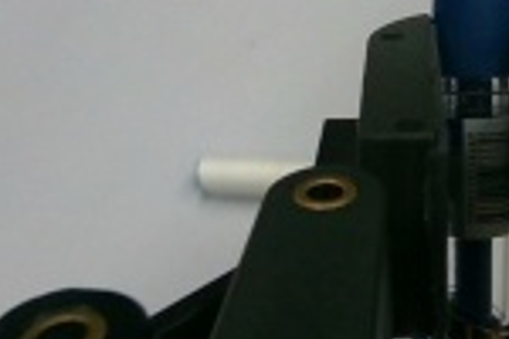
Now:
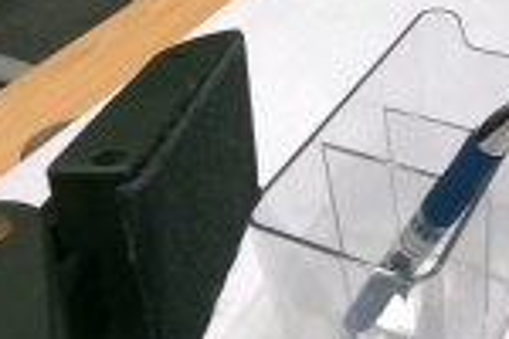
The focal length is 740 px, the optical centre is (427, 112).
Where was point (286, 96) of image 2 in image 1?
out of view
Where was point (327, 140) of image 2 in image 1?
out of view
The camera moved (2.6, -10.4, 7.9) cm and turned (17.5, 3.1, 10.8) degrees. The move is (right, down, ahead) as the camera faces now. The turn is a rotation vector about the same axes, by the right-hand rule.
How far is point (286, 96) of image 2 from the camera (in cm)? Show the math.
In image 1: out of view, so can't triangulate
Estimated depth ~ 43.2 cm
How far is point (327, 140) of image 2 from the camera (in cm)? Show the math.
In image 1: out of view, so can't triangulate
Estimated depth ~ 24.8 cm
